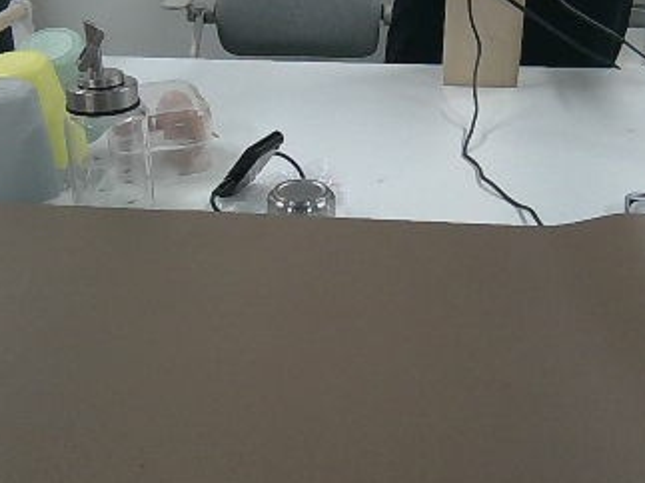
The surface at [4, 374] lies at a distance from the surface at [278, 122] of about 643 millimeters.
The surface at [268, 150] and the surface at [592, 62] sit about 722 millimeters from each other.
Relative to the camera, the surface at [278, 34] is deeper than the surface at [592, 62] by 853 millimeters.
Along the camera's viewing axis, the surface at [268, 150] is 834 millimeters out.
